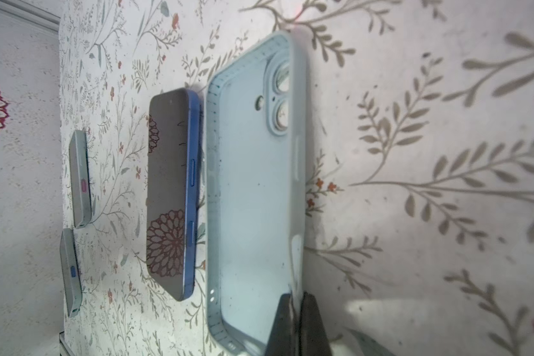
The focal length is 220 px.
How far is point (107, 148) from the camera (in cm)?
29.4
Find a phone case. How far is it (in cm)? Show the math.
Location: (73, 290)
Edges: (64, 228), (76, 314)
Size in pixels = √((76 - 64)² + (314 - 228)²) = 87 px
True size ≈ 15.3 cm
Distance = focal length × true size / size in pixels = 220 × 15.3 / 87 = 38.7 cm
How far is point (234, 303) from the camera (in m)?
0.126
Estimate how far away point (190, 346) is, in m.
0.164
